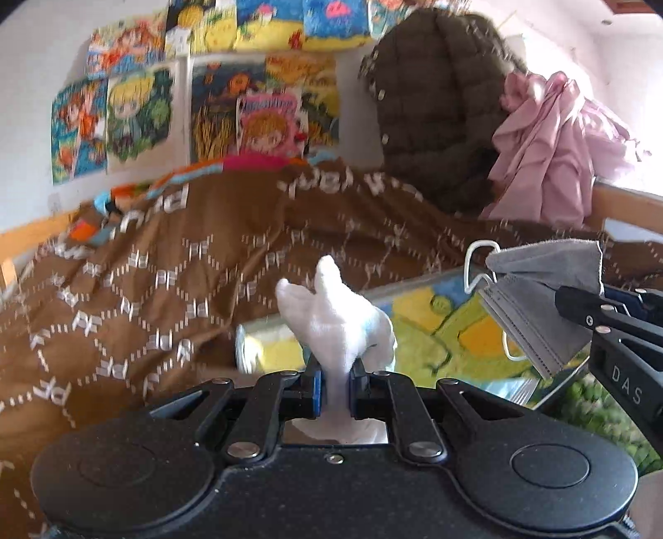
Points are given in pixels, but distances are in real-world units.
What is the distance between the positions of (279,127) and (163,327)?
852 mm

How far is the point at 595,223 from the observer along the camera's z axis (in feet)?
1.39

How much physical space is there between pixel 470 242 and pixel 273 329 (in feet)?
1.22

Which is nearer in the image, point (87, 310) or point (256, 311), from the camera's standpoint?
point (87, 310)

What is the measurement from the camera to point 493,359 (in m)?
0.29

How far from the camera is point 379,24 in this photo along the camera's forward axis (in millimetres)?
910

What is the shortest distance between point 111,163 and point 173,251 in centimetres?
71.6

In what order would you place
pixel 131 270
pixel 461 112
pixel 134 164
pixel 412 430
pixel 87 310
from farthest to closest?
pixel 134 164, pixel 461 112, pixel 131 270, pixel 87 310, pixel 412 430

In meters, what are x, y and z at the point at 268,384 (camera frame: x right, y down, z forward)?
(-0.021, 0.031, 0.092)

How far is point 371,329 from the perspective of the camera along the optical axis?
155 mm

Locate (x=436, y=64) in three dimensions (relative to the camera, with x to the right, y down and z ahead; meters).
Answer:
(0.269, -0.591, 0.640)

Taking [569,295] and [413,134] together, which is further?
[413,134]

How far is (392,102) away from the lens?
2.499ft

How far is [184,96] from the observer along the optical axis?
2.653 ft

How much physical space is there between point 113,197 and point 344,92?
2.832ft

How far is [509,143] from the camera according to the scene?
53.8 cm

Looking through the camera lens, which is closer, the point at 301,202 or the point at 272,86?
the point at 301,202

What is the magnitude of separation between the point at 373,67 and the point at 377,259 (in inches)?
27.08

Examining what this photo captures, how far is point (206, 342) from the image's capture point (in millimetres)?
339

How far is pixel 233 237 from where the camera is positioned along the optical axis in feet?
1.61

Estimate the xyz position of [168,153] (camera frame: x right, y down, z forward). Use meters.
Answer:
(-0.558, -0.440, 0.858)

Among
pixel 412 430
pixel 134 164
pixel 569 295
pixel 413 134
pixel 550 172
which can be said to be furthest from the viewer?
pixel 134 164

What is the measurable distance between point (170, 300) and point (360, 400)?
36.2cm
